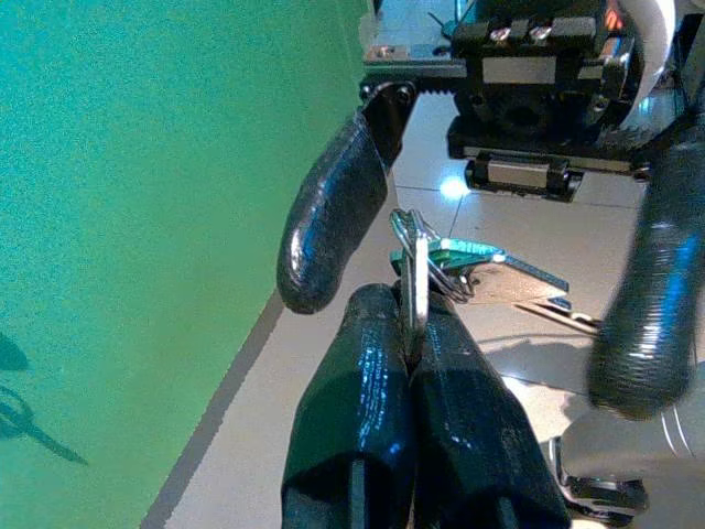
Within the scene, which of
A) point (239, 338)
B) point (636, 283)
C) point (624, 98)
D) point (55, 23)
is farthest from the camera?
point (239, 338)

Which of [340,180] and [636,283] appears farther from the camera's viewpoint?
[340,180]

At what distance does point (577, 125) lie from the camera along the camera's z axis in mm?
130

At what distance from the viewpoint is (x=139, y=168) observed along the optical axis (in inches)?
10.36

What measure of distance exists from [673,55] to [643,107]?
0.02 m

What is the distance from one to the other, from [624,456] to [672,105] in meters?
0.42

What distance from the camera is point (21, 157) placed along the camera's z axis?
206 millimetres

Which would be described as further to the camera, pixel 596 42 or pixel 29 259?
pixel 29 259

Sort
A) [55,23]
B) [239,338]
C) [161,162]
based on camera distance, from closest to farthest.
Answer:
[55,23]
[161,162]
[239,338]

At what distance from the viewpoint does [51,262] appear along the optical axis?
0.22m

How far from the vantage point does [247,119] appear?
348mm

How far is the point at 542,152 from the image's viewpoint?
0.445 feet

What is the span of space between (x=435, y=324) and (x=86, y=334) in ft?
0.77

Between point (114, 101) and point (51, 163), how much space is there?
51 mm

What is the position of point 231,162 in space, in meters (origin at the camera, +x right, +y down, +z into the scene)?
(-0.092, -0.084, 0.338)

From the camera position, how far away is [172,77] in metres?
0.28

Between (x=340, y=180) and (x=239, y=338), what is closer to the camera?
(x=340, y=180)

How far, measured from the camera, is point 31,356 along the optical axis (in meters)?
0.22

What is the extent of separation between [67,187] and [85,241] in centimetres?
2.9

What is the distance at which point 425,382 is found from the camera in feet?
0.22

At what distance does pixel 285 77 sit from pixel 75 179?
0.21m

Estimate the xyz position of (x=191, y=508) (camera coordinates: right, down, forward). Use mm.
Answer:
(-134, 193, 370)

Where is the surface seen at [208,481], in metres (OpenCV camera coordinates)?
(-0.124, 0.177, 0.386)
